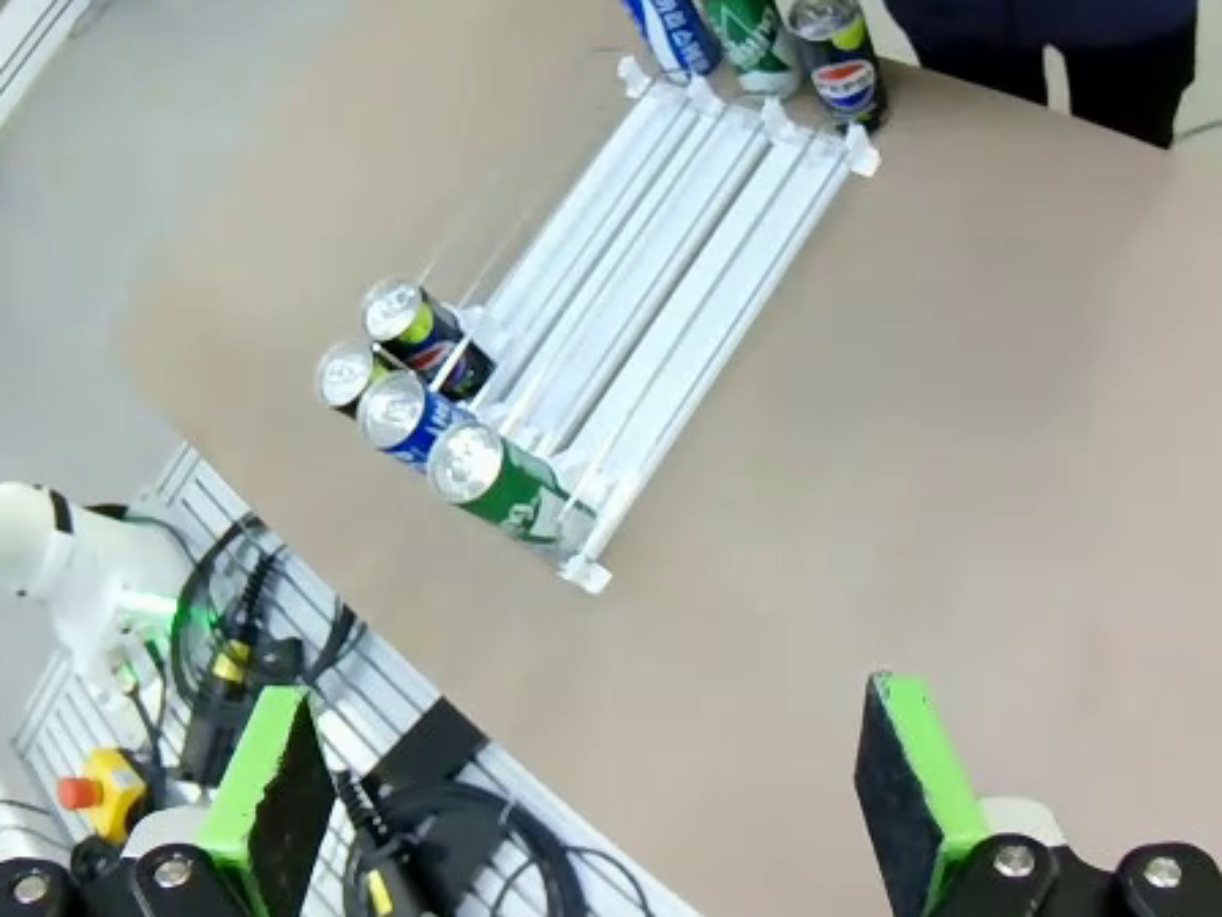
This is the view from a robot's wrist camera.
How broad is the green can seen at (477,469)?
0.046 m
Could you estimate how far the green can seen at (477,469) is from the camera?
0.572 m
